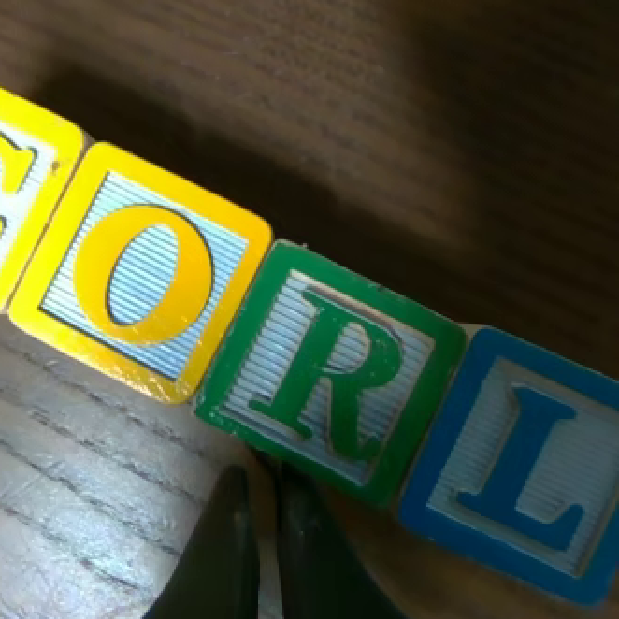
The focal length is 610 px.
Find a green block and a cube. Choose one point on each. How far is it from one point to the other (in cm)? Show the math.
Green block: pixel (337, 358), depth ≈ 8.2 cm
Cube: pixel (548, 440), depth ≈ 8.1 cm
Gap in the image plane ≈ 3.0 cm
Depth gap = 8.2 − 8.1 = 0.1 cm
Straight-line distance = √(gap in the image plane² + depth gap²) = √(3.0² + 0.1²) = 3.0 cm
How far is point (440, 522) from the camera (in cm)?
8.0
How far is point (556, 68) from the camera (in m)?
0.111
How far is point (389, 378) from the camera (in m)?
0.082
